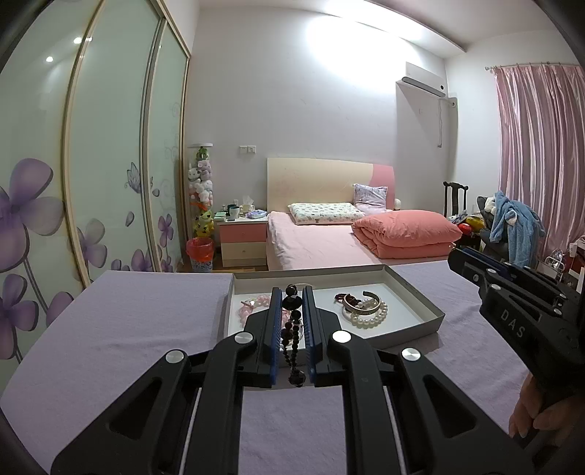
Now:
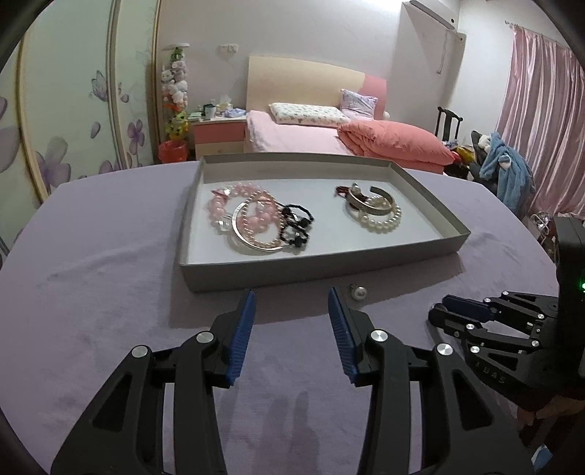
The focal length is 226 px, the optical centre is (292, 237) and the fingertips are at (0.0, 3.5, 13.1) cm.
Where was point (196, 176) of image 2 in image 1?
[229, 289]
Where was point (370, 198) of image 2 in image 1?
[362, 301]
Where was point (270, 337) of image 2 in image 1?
[277, 397]
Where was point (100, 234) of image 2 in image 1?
[152, 324]
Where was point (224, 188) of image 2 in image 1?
[250, 300]
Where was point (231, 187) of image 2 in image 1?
[255, 299]
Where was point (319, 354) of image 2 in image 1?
[311, 408]
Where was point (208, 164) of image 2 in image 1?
[237, 279]
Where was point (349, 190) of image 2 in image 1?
[345, 297]
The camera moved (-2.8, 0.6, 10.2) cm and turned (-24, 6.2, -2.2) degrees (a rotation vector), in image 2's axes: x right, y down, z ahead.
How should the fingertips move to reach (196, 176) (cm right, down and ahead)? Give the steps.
In image 1: (229, 289)
Lens distortion: too large to triangulate
Depth by eye ~ 25.0 cm
Right of the camera ~ -11.5 cm
Down from the camera ~ -7.5 cm
From the fingertips = (right, down, depth) - fingertips = (-11.5, -7.5, 25.0) - (0.0, 3.5, 13.1) = (-11.5, -11.0, 11.9) cm
Between the fingers? no
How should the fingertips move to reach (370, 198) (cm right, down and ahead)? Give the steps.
In image 1: (362, 301)
Lens distortion: small
With the camera's turn undone = (362, 301) rotated by (24, -6.2, 2.2) degrees = (333, 206)
Parallax in x = 333 - 370 = -37 px
Pixels from centre = 333 - 292 = 41 px
Depth = (focal length * move right - pixels from centre * move ahead) / parallax = (226 * (-2.8) - 41 * 10.2) / (-37) = (-632.8 - 418.2) / (-37) = -1051 / (-37) = 28.4 cm
Right of the camera ~ 10.5 cm
Down from the camera ~ -5.3 cm
From the fingertips = (right, down, depth) - fingertips = (10.5, -5.3, 28.4) - (0.0, 3.5, 13.1) = (10.5, -8.8, 15.3) cm
Between the fingers? no
